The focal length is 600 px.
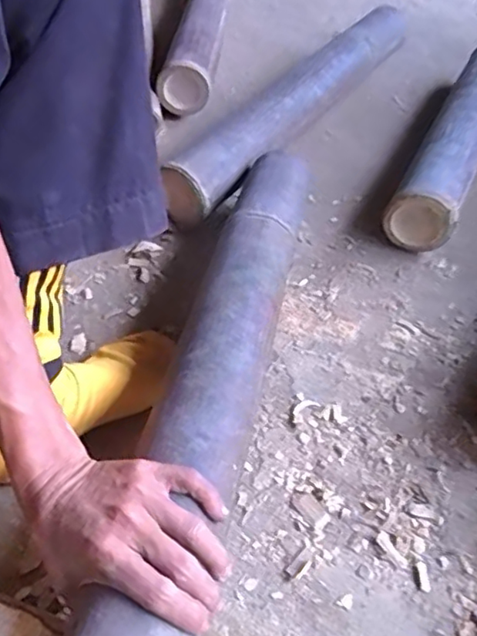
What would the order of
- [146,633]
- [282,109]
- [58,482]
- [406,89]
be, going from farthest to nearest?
1. [406,89]
2. [282,109]
3. [58,482]
4. [146,633]

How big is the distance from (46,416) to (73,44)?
0.793 ft

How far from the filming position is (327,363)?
60.8 centimetres

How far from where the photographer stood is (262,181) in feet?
2.241

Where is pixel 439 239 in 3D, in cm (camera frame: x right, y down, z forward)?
(22.7, -8.8, 67.6)

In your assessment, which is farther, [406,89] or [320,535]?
[406,89]

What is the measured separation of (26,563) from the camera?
469 millimetres

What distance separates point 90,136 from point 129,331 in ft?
0.832

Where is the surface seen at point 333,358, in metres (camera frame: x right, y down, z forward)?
(0.098, 0.041, 0.613)

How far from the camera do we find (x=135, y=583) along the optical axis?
33.2 cm

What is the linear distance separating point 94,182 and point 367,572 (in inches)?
14.40

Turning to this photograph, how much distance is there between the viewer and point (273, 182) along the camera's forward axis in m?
0.684

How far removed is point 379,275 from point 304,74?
340 millimetres

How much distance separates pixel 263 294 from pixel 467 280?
0.266 metres

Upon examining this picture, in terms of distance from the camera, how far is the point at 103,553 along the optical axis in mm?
339

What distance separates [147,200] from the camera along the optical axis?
0.468 m

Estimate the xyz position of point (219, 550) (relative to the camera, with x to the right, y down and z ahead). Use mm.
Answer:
(-12, 146, 370)

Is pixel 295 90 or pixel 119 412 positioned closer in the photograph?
pixel 119 412

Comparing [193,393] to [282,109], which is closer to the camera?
[193,393]

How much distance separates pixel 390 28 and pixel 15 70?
29.57 inches

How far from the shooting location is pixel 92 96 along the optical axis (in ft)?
1.362

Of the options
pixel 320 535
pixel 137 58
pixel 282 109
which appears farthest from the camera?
pixel 282 109

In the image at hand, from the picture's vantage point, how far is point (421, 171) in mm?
696
